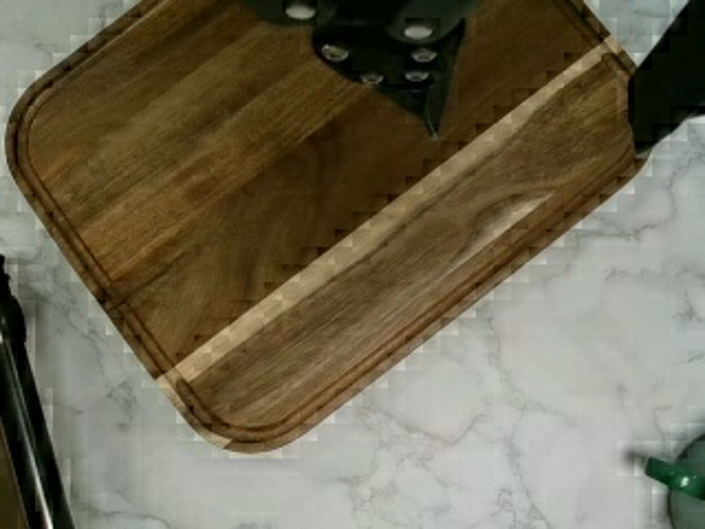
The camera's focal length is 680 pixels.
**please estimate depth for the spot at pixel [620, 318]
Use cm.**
About 45.8cm

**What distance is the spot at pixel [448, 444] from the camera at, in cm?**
About 46.0cm

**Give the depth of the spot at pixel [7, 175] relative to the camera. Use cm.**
About 50.7cm

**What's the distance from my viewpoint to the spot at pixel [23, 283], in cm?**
About 50.0cm

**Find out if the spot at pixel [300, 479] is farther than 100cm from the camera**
No

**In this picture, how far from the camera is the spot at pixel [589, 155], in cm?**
About 45.4cm

